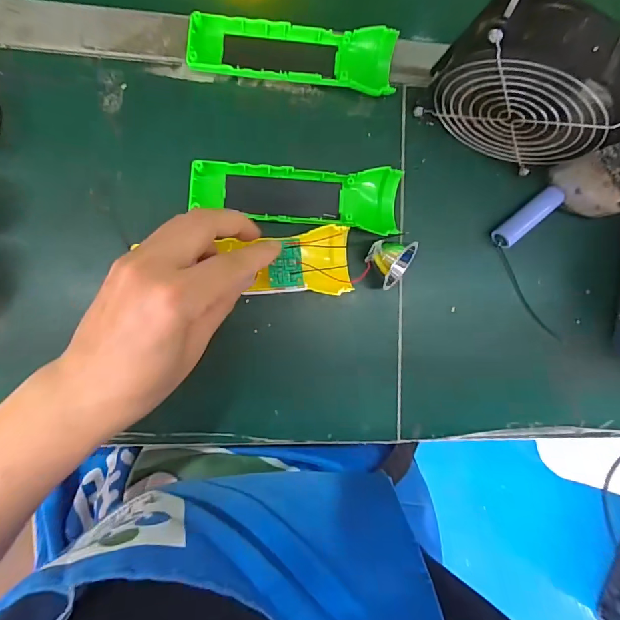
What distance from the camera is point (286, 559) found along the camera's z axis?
0.21m

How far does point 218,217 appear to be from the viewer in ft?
0.74

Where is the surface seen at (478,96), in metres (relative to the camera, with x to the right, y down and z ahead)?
(0.120, -0.153, 0.272)

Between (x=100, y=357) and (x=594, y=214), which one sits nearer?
(x=100, y=357)

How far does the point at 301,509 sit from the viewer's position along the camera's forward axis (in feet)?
0.84

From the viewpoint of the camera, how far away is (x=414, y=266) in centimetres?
33.1

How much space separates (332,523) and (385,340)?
143 millimetres

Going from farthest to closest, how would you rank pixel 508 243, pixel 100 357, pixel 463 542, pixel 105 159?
1. pixel 463 542
2. pixel 508 243
3. pixel 105 159
4. pixel 100 357

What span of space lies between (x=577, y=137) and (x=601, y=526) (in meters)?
1.34

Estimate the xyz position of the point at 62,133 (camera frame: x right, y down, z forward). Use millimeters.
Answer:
(-187, -134, 276)

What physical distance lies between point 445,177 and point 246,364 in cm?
22.7

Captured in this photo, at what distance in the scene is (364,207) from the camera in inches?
12.51

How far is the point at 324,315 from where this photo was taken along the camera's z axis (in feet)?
1.07

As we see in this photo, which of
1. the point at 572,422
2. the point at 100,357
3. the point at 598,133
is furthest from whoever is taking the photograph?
the point at 572,422

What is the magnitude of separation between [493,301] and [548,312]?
0.05 m

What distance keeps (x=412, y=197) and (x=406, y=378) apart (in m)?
0.15

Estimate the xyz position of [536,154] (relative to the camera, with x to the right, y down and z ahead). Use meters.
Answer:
(0.174, -0.122, 0.303)

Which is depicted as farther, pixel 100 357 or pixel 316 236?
pixel 316 236

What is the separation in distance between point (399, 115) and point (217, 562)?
32.9cm

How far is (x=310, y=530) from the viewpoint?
0.771ft

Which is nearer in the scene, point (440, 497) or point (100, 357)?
point (100, 357)

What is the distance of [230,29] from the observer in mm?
285

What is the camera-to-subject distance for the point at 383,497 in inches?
10.84
